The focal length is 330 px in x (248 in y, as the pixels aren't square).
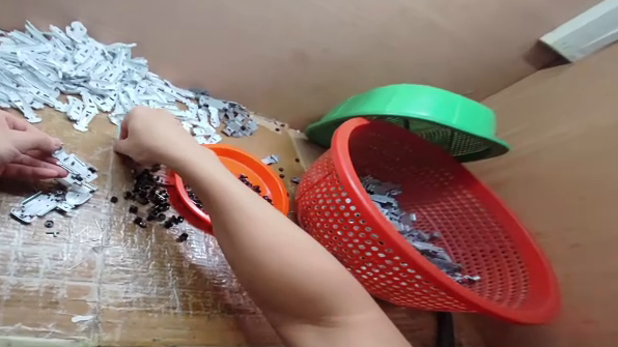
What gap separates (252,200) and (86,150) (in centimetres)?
23.6

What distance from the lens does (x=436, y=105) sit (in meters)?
0.66

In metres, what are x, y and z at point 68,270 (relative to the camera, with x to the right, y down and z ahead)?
(-0.217, 0.116, 0.253)

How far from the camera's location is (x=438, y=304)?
1.567 feet

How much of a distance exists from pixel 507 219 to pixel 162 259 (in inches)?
24.36

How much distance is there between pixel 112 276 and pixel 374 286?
1.135ft

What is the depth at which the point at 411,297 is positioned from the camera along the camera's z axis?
0.48m

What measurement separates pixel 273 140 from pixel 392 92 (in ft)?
0.64

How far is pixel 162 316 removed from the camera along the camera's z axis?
287 mm

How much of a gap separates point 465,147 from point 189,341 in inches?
24.68

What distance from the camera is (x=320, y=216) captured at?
0.49 metres

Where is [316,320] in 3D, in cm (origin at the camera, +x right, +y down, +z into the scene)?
(1.4, 16.1, 28.6)

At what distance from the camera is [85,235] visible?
0.960ft

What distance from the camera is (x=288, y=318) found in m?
0.29

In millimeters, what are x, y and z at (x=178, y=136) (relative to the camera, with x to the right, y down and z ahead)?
(-130, -59, 356)

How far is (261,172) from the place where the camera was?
1.834ft

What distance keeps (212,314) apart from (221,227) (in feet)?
0.44

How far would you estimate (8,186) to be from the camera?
0.27m
